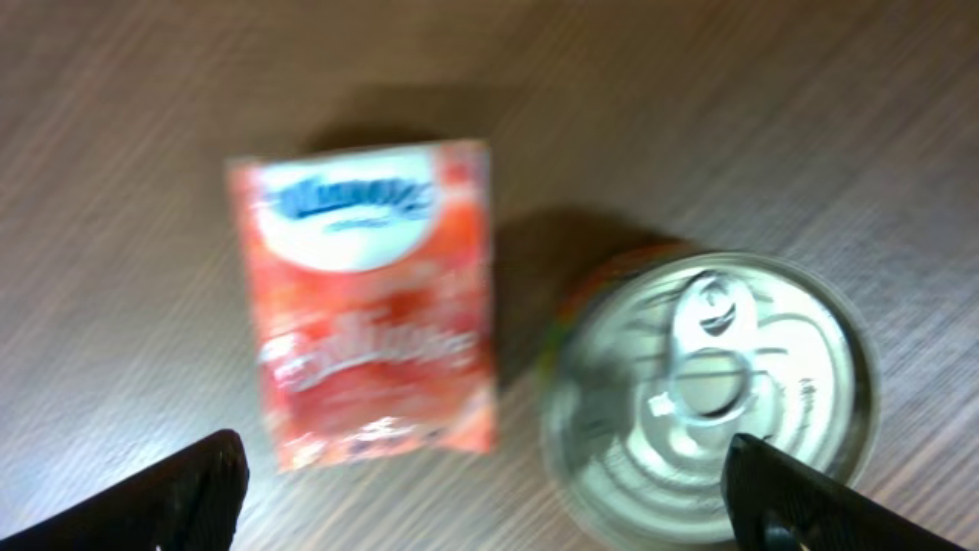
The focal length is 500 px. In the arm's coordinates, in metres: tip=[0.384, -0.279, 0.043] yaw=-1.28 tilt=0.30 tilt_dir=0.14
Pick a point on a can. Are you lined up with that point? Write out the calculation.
Can: pixel (709, 346)
Where the gripper would land: (480, 409)
Error right in the image ≈ 0.051 m
Error up in the image ≈ 0.017 m
Image right, in the arm's axes = (cos(yaw), sin(yaw)) = (cos(-1.28), sin(-1.28)) = (0.287, -0.958)
Image up, in the arm's axes = (-sin(yaw), cos(yaw)) = (0.958, 0.287)
Move = error right · image right + error up · image up = 0.051 · (0.287, -0.958) + 0.017 · (0.958, 0.287) = (0.031, -0.044) m
Goal = tip + move = (0.384, -0.279) + (0.031, -0.044) = (0.415, -0.323) m
Distance to move = √(0.031² + (-0.044)²) = 0.054 m
Lined up (within 0.02 m)? 0.054 ≥ 0.02, so no
